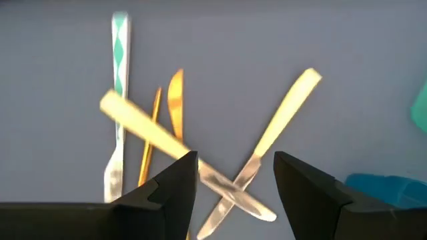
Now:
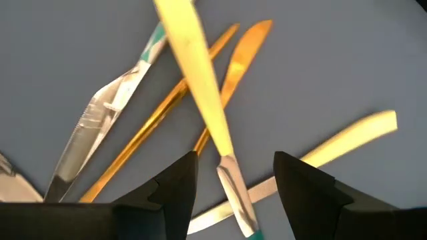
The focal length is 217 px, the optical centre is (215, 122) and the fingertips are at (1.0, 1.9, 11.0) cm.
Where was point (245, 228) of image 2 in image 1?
[251, 211]
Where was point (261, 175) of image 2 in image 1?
[237, 167]
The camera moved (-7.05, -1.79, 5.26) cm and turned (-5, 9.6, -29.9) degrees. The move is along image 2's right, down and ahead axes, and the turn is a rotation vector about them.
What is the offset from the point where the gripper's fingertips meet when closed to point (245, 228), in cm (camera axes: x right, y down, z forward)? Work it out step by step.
Match in image 1: (251, 211)
Lens distortion: small
Corrected for the turn = (251, 211) rotated by (5, -9.6, 29.9) degrees = (173, 187)
Disparity in x = 173 - 245 = -72 px
Pixels from centre = 173 - 215 = -42 px
Depth = (focal length * move right - pixels from centre * move ahead) / disparity = (217 * (-7.05) - (-42) * 5.26) / (-72) = (-1529.85 - (-220.92)) / (-72) = -1308.93 / (-72) = 18.2 cm
Right of the camera = (x - centre x) * depth / focal length = (245 - 215) * 18.2 / 217 = 2.5 cm
Down from the camera = (y - centre y) * depth / focal length = (228 - 122) * 18.2 / 217 = 8.9 cm
Offset = (right, down, depth) - fingertips = (2.5, 8.9, 18.2) - (1.0, 1.9, 11.0) = (1.5, 7.0, 7.2) cm
Between the fingers? no
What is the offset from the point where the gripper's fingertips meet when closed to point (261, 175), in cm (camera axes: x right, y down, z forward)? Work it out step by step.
Match in image 1: (237, 167)
Lens distortion: small
Corrected for the turn = (237, 167) rotated by (5, -9.6, 29.9) degrees = (182, 144)
Disparity in x = 182 - 261 = -79 px
Pixels from centre = 182 - 215 = -33 px
Depth = (focal length * move right - pixels from centre * move ahead) / disparity = (217 * (-7.05) - (-33) * 5.26) / (-79) = (-1529.85 - (-173.58)) / (-79) = -1356.27 / (-79) = 17.2 cm
Right of the camera = (x - centre x) * depth / focal length = (261 - 215) * 17.2 / 217 = 3.6 cm
Down from the camera = (y - centre y) * depth / focal length = (175 - 122) * 17.2 / 217 = 4.2 cm
Offset = (right, down, depth) - fingertips = (3.6, 4.2, 17.2) - (1.0, 1.9, 11.0) = (2.6, 2.3, 6.2) cm
Between the fingers? no
